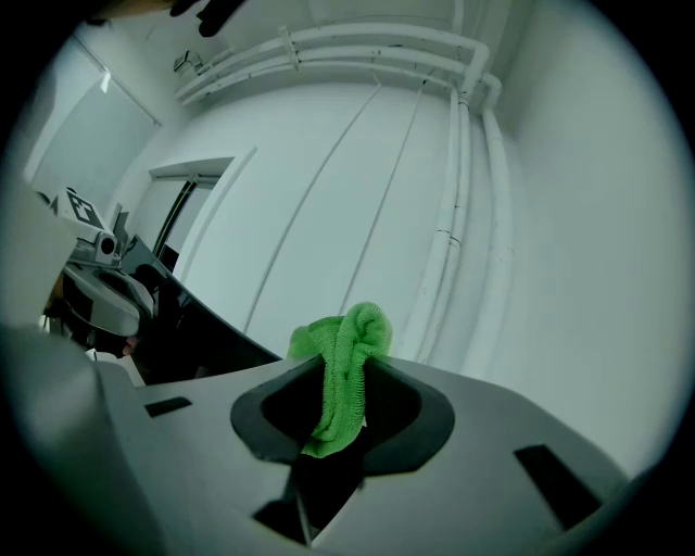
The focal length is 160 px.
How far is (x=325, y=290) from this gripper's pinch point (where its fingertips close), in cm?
43.4

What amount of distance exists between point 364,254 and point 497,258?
433mm

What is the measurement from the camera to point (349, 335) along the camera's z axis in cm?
9.2

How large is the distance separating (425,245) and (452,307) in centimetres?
22.3

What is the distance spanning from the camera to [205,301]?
1.911ft

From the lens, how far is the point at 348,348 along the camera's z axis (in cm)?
9.0

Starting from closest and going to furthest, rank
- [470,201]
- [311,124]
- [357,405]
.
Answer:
[357,405], [470,201], [311,124]

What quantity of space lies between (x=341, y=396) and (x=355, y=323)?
53 millimetres

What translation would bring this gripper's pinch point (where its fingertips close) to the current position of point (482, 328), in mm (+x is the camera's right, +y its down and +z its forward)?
(384, 96, 265)

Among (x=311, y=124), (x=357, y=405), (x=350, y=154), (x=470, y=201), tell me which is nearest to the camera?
(x=357, y=405)

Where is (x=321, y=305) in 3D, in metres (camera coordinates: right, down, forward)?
(-0.084, 0.100, 0.527)

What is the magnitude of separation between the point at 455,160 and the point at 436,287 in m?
0.50

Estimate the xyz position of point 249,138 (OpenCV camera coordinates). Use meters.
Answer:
(-0.634, -0.882, 0.780)

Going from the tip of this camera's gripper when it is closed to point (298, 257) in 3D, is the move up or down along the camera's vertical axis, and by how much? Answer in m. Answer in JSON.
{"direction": "up", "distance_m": 0.114}

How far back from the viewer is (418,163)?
59.7cm

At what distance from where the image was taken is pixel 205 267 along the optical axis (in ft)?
2.02

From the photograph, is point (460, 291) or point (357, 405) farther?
point (460, 291)

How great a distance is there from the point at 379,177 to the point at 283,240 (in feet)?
1.49

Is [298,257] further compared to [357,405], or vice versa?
[298,257]

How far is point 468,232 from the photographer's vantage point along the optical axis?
1.649 ft

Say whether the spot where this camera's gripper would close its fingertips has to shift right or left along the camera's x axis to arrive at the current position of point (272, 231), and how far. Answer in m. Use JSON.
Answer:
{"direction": "left", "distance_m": 0.291}

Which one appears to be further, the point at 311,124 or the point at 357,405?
the point at 311,124

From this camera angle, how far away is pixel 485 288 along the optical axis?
0.42m

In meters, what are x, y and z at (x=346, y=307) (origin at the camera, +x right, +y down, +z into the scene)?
(-0.002, 0.104, 0.515)

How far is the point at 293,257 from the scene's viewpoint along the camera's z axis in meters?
0.57

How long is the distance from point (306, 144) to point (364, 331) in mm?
936

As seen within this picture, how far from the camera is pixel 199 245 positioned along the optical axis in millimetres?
643
